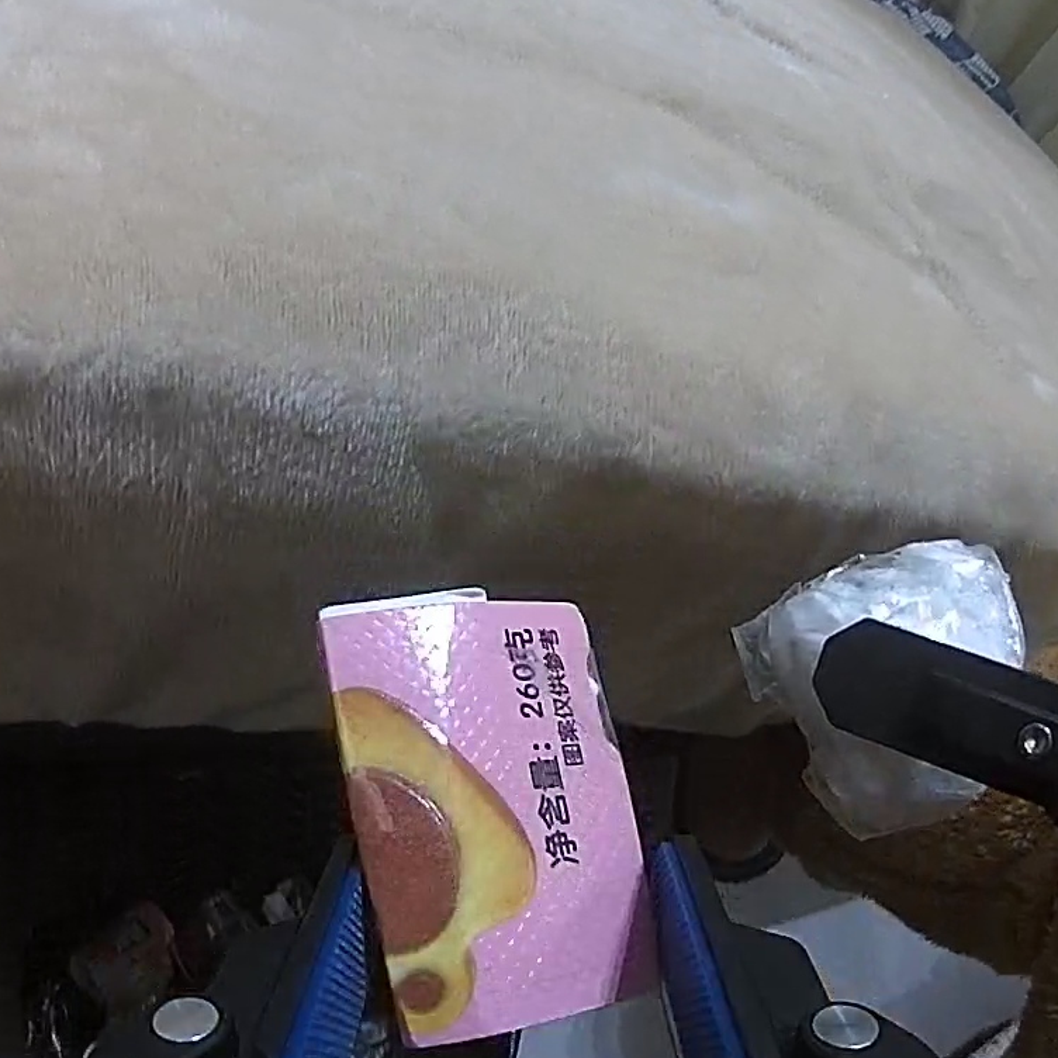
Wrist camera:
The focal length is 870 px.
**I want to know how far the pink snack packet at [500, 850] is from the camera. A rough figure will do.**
About 11cm.

